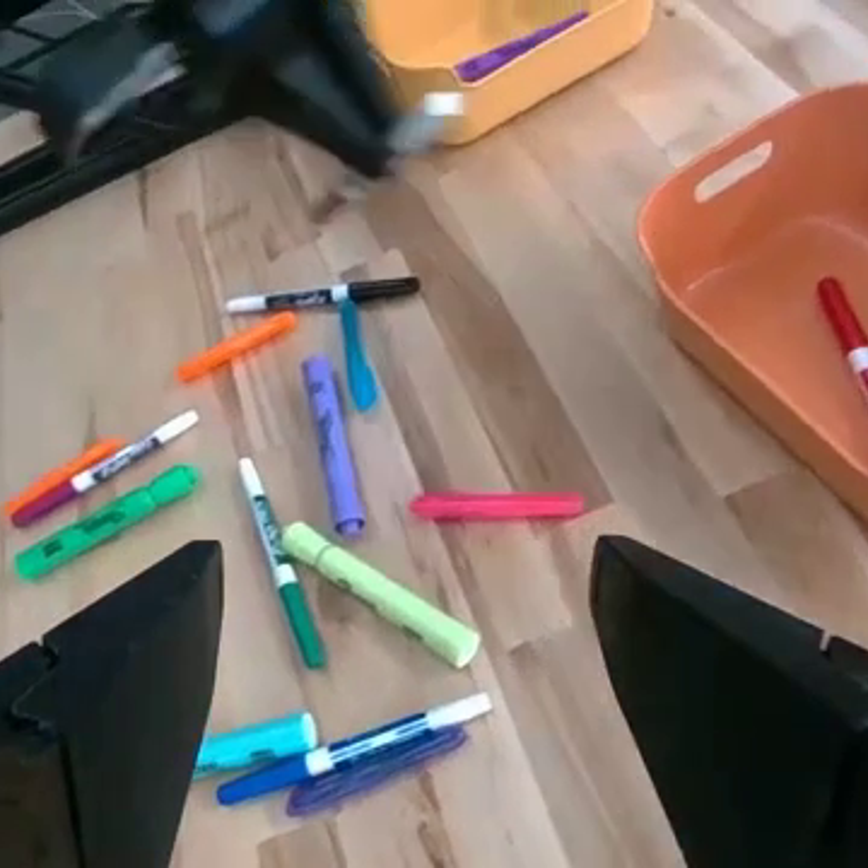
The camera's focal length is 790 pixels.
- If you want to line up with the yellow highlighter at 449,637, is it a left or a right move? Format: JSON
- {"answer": "right"}
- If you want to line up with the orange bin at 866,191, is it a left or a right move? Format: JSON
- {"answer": "right"}
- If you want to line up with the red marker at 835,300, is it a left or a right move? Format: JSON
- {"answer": "right"}
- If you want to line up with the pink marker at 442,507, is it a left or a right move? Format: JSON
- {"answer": "right"}
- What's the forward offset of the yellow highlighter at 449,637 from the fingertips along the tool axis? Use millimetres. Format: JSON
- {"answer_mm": 214}
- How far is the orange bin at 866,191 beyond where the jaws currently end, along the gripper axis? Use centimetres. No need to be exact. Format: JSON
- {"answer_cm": 32}
